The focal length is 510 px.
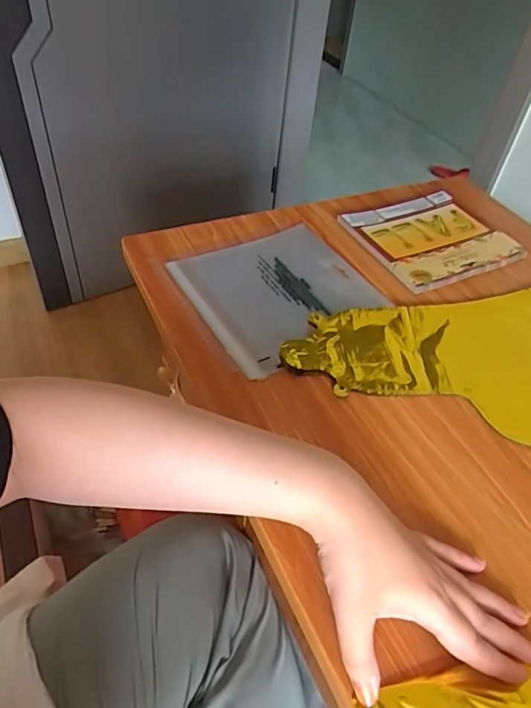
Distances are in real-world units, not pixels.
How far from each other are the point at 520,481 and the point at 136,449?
0.32 meters

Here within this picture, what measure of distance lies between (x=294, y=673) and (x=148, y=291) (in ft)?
1.38

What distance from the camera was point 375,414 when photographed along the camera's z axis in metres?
0.47

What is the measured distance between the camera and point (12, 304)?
5.542 feet

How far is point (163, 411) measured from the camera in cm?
34.1

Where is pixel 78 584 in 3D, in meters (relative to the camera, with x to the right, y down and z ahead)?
(-0.192, 0.237, 0.519)

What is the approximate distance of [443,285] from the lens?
0.60 meters

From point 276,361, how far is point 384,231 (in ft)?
0.90

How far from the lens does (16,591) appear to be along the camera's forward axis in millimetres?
596

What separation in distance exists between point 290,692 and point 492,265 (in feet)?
1.73

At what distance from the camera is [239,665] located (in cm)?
46.1

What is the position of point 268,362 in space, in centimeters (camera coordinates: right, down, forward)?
(0.3, 0.8, 49.2)

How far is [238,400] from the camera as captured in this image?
47.3 centimetres

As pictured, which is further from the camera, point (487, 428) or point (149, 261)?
point (149, 261)

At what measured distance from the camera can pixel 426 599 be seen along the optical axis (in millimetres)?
313

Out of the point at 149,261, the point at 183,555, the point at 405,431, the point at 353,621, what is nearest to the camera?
the point at 353,621

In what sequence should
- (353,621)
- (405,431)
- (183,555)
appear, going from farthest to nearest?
(183,555)
(405,431)
(353,621)

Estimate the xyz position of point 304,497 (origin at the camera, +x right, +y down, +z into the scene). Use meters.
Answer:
(0.024, 0.090, 0.317)

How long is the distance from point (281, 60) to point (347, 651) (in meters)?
1.51

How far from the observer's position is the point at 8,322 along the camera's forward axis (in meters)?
1.71

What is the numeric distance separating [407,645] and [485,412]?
228 mm

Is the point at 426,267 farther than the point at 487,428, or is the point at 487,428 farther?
the point at 426,267
